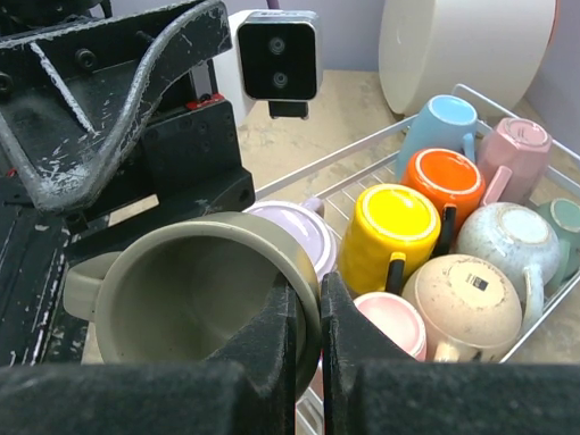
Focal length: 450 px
- depth from camera for point [522, 276]
- approximately 0.389m
- Less than 0.076m between the lens and point [234, 277]? (yes/no)
- no
- Less than 0.45m from the camera: is that where point [346, 52] is? (yes/no)
- no
- Now determine: point [541, 341] or point [292, 307], which is farther from the camera?
- point [541, 341]
- Looking at this photo, what's the depth of point [491, 14]?
- approximately 0.560m
